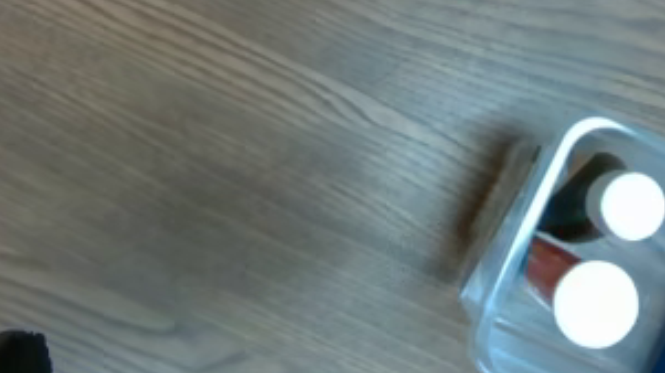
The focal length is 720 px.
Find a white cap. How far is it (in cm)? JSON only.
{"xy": [595, 294], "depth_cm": 28.2}
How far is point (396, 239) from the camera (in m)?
0.415
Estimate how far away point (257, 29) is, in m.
0.408
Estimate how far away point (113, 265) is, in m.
0.398
